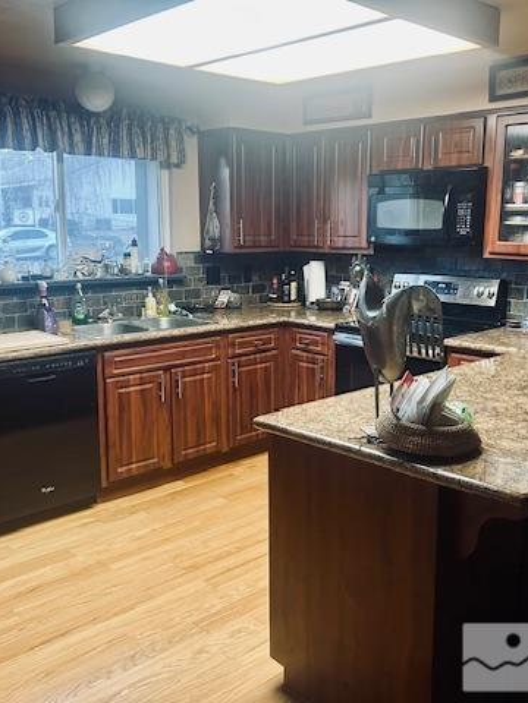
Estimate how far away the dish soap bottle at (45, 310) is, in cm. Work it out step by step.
Edge pixels: (39, 280), (48, 333)
True size: about 28.7 cm
Size in the image = sqrt((48 - 39)^2 + (333 - 280)^2) = 54 px
Focal length: about 700 px
Depth = focal length * true size / size in the image = 700 * 28.7 / 54 = 372.0 cm
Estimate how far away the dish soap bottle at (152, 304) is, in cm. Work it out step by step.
Edge pixels: (150, 287), (151, 317)
True size: about 18.6 cm
Size in the image = sqrt((151 - 150)^2 + (317 - 287)^2) = 30 px
Depth = focal length * true size / size in the image = 700 * 18.6 / 30 = 434.0 cm
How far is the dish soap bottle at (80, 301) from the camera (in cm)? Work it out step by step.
Edge pixels: (79, 281), (81, 324)
True size: about 24.9 cm
Size in the image = sqrt((81 - 79)^2 + (324 - 281)^2) = 43 px
Depth = focal length * true size / size in the image = 700 * 24.9 / 43 = 405.3 cm
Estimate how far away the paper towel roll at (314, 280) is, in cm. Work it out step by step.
Edge pixels: (312, 260), (314, 303)
True size: about 29.8 cm
Size in the image = sqrt((314 - 312)^2 + (303 - 260)^2) = 43 px
Depth = focal length * true size / size in the image = 700 * 29.8 / 43 = 485.1 cm
